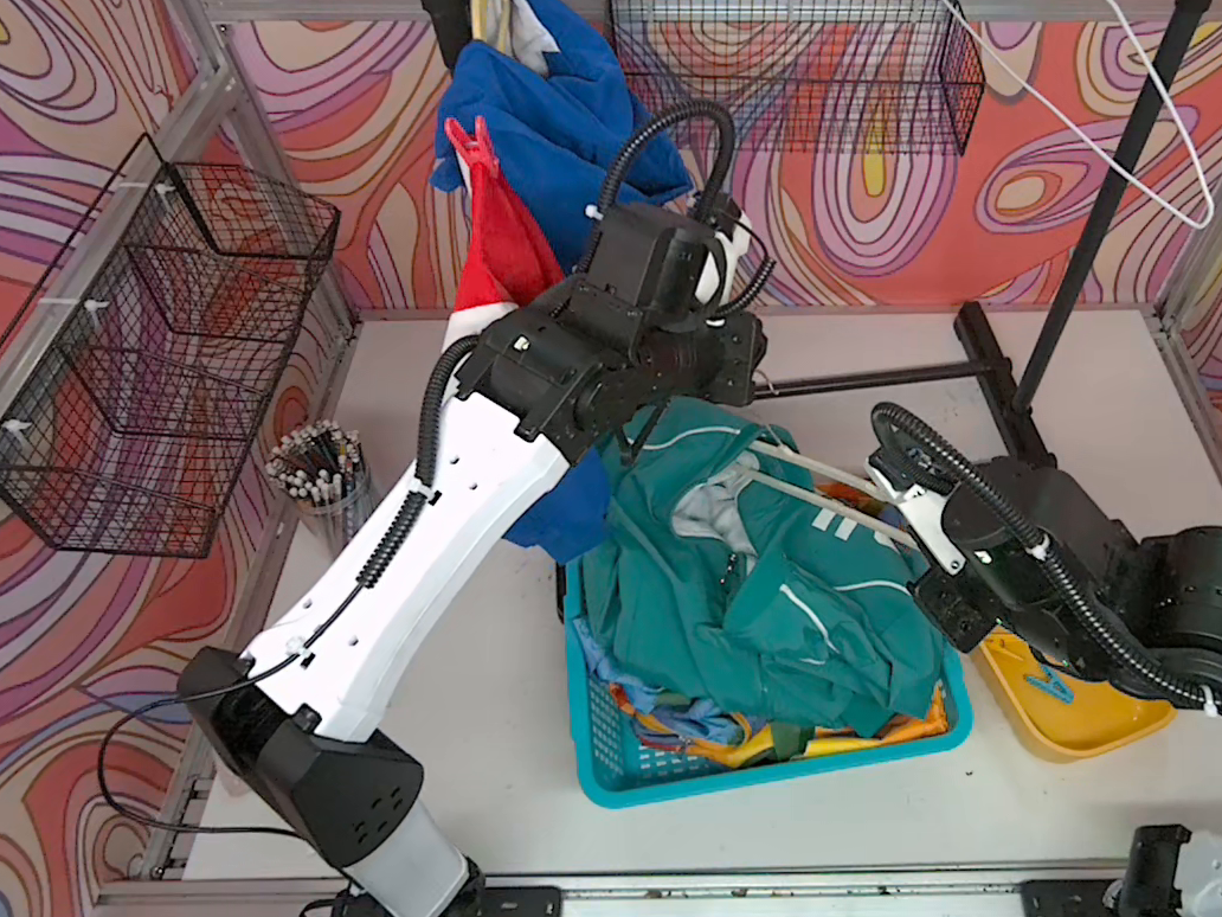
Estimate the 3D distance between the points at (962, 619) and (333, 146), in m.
0.92
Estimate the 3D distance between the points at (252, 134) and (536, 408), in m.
0.77
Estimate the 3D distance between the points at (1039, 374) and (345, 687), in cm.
83.0
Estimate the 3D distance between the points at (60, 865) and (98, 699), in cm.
13.3
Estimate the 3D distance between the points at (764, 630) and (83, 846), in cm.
63.0
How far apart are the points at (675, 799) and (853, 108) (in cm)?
76.9
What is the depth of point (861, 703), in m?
0.75
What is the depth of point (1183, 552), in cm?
45.3
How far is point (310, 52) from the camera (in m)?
0.96
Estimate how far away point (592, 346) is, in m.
0.48
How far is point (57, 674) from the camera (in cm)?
73.8
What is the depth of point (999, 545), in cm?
43.6
